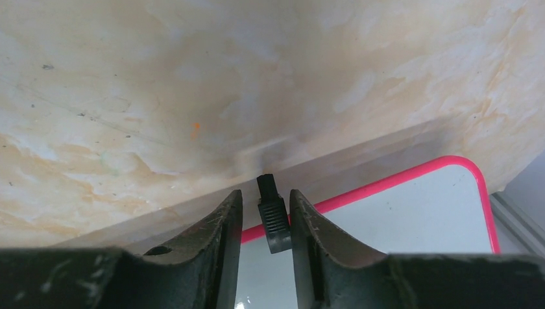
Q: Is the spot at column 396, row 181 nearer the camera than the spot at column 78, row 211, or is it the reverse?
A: the spot at column 78, row 211
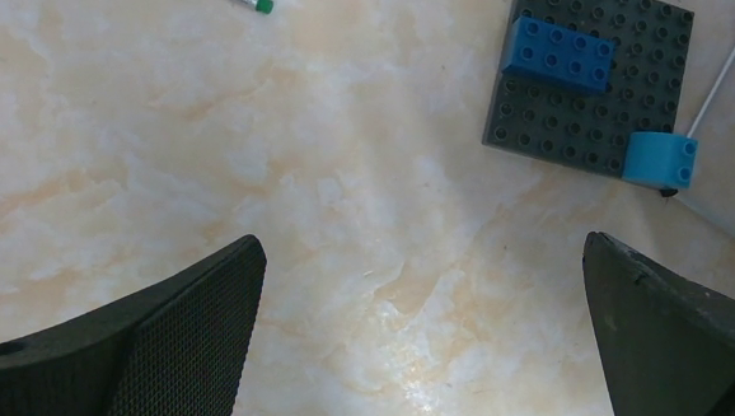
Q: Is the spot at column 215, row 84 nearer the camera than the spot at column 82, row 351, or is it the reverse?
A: the spot at column 82, row 351
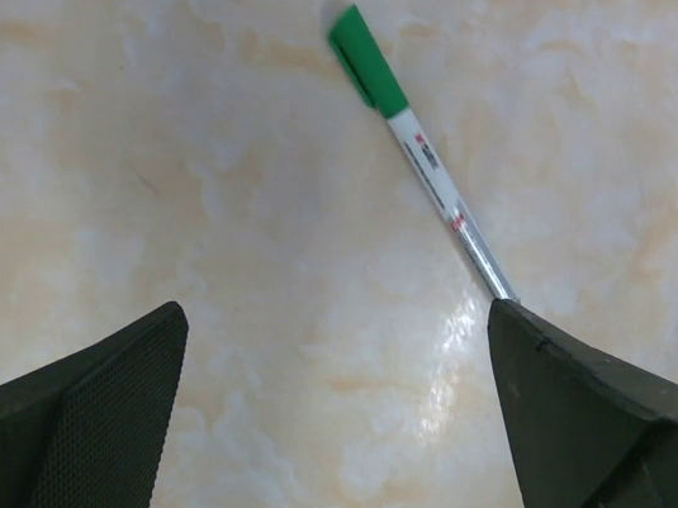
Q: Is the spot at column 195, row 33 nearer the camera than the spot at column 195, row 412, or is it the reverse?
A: the spot at column 195, row 33
